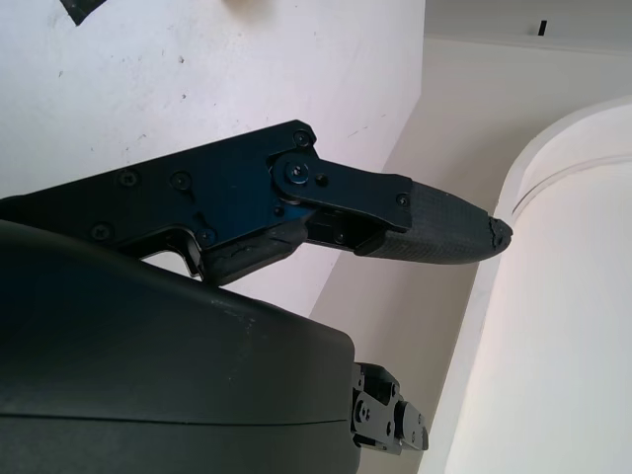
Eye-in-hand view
The distance between the camera and the spot at pixel column 343, row 21 comes out to 489 mm.
The photo places the spot at pixel column 112, row 110 at a depth of 247 mm.
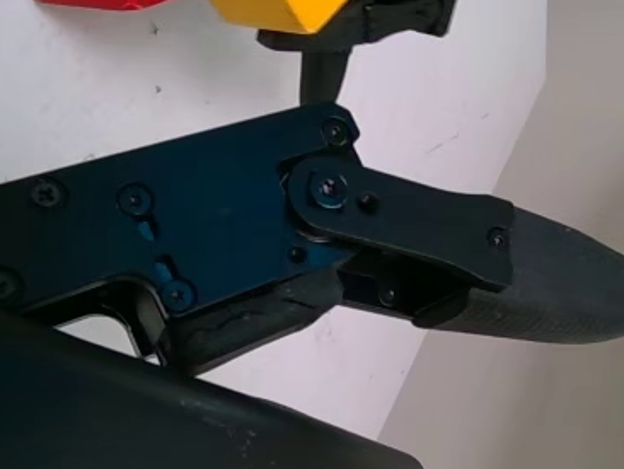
The distance between the camera and the spot at pixel column 263, row 60 comes out to 384 mm.
The photo places the spot at pixel column 433, row 231 at a depth of 92 mm.
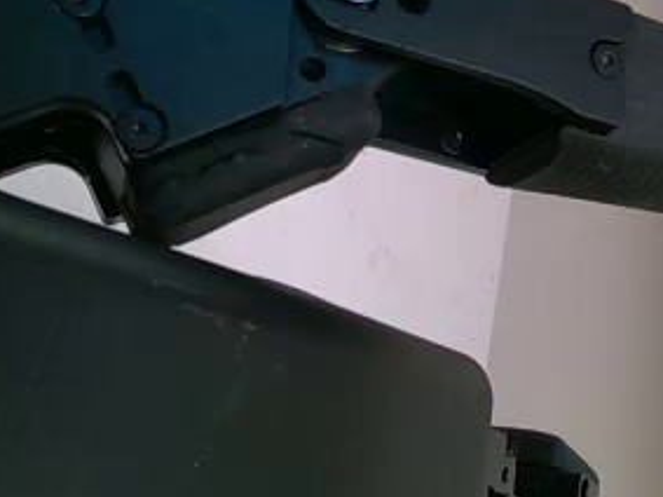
The distance between the camera and the spot at pixel column 3, row 259 comes out to 62 mm.
The photo places the spot at pixel column 90, row 151 at a depth of 85 mm.
